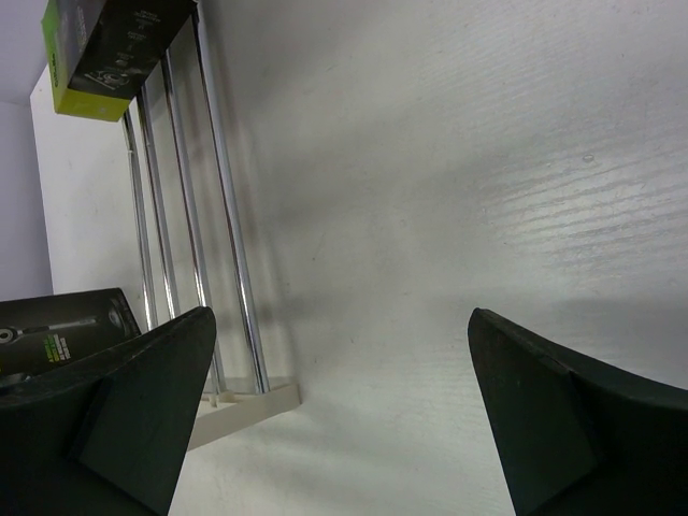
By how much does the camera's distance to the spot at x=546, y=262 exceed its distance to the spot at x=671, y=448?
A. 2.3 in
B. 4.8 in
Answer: B
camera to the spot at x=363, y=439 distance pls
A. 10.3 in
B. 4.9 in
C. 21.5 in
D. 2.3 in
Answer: A
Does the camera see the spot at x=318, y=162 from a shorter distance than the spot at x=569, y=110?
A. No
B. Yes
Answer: A
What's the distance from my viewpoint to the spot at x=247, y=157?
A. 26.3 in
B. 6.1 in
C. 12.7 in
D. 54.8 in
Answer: C
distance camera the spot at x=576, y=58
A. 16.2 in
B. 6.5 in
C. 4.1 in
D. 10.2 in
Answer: B
